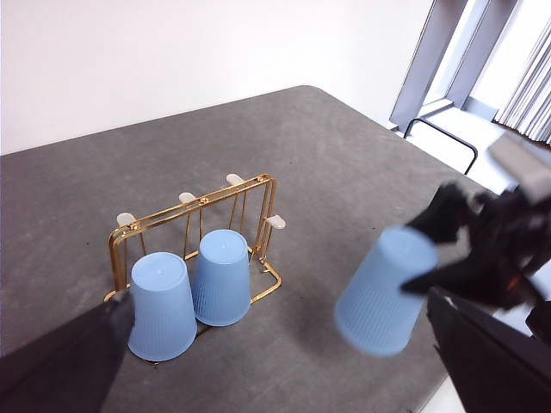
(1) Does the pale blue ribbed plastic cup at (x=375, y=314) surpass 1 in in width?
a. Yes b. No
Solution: a. Yes
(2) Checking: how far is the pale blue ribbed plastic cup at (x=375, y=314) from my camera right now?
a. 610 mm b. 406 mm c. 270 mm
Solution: b. 406 mm
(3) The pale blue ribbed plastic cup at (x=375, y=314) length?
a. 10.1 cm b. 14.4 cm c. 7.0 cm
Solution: b. 14.4 cm
